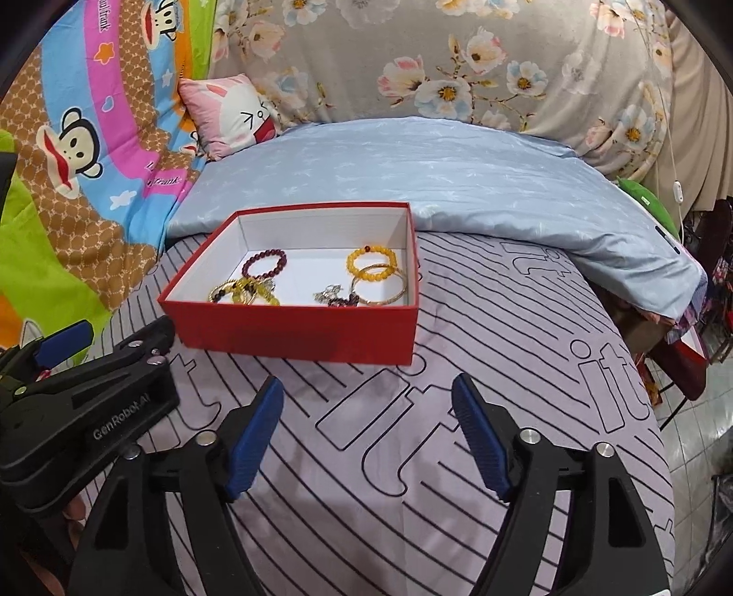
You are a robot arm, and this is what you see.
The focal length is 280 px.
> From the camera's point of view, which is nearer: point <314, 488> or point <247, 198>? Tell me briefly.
I'd say point <314, 488>.
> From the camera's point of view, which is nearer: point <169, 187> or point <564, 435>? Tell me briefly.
I'd say point <564, 435>.
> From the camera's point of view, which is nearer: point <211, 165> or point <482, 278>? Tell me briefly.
I'd say point <482, 278>.
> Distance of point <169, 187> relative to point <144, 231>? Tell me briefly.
About 5.7 inches.
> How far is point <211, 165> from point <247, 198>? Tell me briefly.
It's about 17.1 inches.
